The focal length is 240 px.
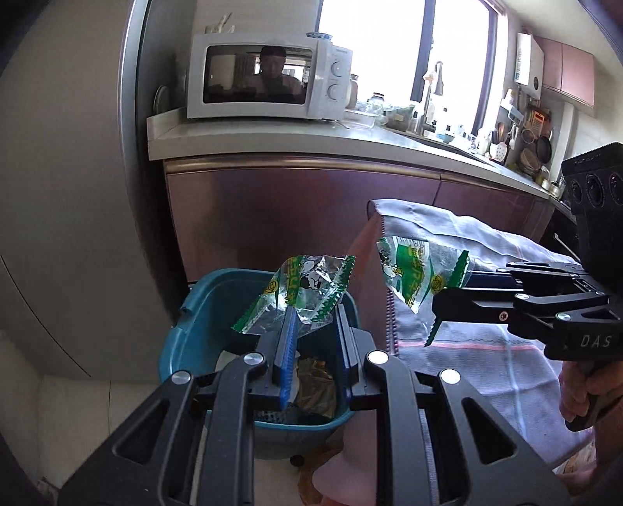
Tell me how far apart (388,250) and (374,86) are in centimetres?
118.9

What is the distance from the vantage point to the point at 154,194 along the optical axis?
41.9cm

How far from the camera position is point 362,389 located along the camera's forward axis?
68mm

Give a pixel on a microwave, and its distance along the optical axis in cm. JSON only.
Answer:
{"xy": [265, 76], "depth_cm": 49.3}

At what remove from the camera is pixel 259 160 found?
444 millimetres

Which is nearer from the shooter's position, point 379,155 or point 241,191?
point 241,191

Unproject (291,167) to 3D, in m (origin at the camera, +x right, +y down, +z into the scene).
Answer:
(-0.048, -0.173, 0.473)

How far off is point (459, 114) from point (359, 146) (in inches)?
57.19

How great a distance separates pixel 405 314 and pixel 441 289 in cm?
9.6

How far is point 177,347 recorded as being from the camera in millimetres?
201

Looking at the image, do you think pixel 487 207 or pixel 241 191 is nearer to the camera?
pixel 241 191

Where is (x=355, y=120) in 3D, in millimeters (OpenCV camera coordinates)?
(139, -443, 717)

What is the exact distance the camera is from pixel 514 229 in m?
1.058

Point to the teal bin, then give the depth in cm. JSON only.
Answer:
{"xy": [195, 331], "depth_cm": 23.9}

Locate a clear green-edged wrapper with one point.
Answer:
(308, 284)

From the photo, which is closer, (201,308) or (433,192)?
(201,308)

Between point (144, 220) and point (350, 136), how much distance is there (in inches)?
18.82

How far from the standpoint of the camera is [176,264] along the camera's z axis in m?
0.556

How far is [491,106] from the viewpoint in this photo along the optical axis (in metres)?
1.204

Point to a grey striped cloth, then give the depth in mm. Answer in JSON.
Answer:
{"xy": [487, 350], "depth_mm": 171}

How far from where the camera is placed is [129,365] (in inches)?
21.46
